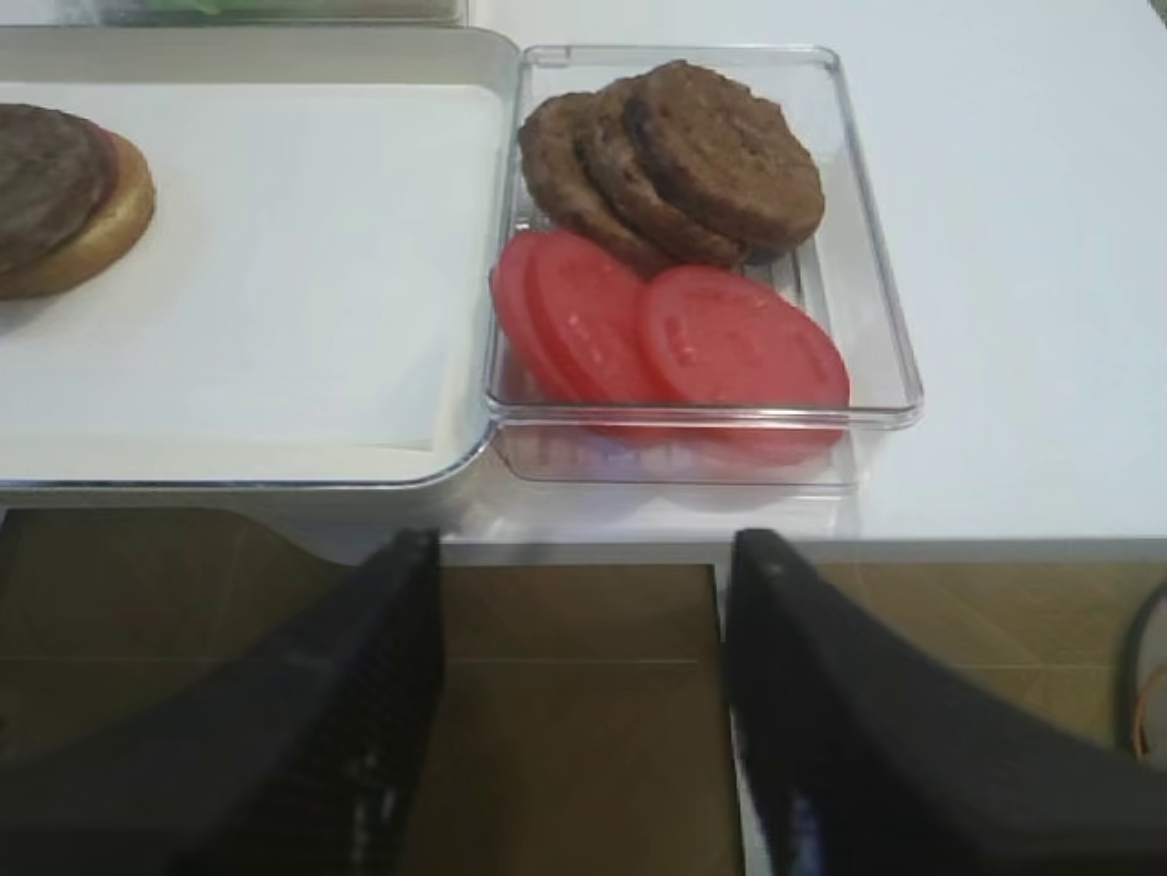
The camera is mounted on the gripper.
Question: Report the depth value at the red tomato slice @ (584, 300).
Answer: 29.2 centimetres from the camera.

